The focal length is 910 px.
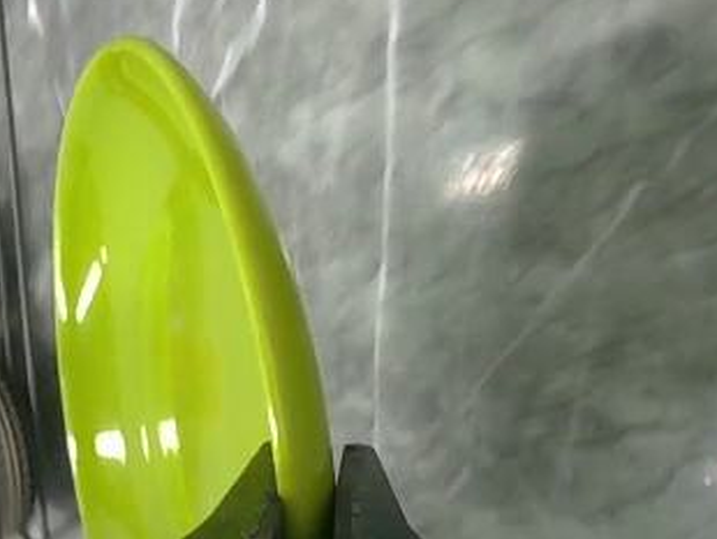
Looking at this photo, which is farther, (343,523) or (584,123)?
(584,123)

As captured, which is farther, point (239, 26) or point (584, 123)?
point (239, 26)

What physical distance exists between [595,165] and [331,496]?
0.151 meters

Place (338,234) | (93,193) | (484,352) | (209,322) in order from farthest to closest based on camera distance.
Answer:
(338,234)
(484,352)
(93,193)
(209,322)

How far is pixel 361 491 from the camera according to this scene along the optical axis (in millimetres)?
116

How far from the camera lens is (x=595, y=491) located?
0.255m

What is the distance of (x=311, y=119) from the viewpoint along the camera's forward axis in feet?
1.012

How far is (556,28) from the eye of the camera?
24.3 cm

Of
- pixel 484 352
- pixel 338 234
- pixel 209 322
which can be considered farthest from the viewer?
pixel 338 234

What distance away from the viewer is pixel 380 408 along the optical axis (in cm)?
30.7

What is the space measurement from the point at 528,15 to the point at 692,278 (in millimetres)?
82

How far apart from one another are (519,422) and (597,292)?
49 mm

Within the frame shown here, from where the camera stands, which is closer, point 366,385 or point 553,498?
point 553,498

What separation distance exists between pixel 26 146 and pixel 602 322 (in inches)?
12.03

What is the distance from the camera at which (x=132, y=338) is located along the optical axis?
22.6 cm

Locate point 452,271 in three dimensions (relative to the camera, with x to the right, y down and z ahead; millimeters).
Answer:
(28, 1, 278)

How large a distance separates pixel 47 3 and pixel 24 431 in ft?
0.679

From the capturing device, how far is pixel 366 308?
12.02 inches

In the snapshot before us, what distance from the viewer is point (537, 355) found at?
0.858 ft

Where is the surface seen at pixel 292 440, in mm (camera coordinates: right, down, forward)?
(-9, 22, 117)

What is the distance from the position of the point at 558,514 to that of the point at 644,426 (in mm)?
42

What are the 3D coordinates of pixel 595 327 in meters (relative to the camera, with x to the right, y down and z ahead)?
(0.064, 0.016, 0.248)

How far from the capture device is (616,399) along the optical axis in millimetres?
246
